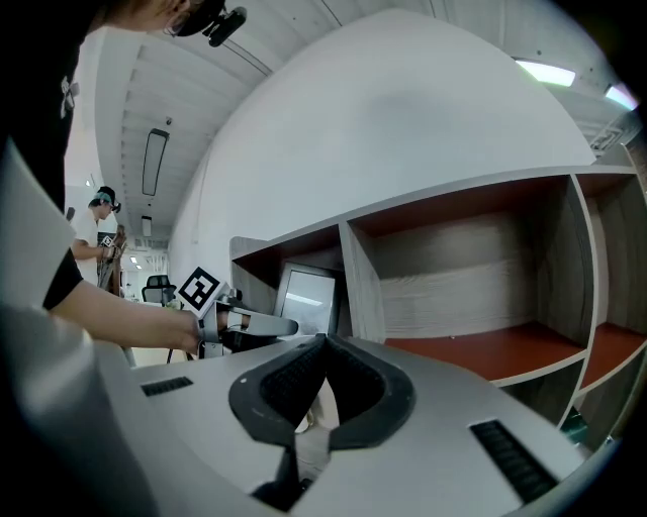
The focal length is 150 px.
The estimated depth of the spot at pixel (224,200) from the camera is 28.3 inches.
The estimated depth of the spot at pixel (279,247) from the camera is 11.6 inches.
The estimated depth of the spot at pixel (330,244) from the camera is 12.6 inches.
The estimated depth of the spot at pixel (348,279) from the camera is 7.1 inches.
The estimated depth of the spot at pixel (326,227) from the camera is 8.2 inches.
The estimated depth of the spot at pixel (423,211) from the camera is 7.0 inches.
